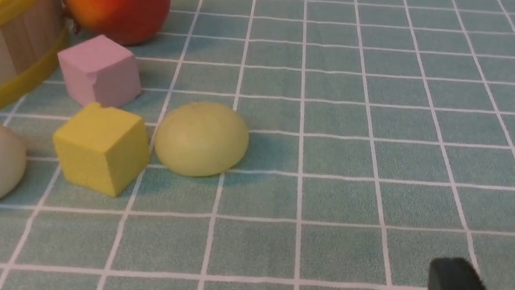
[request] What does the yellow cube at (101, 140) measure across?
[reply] 5.5 centimetres.
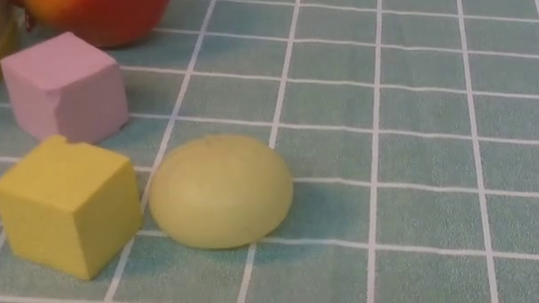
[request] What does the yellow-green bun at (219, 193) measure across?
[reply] 5.5 centimetres.
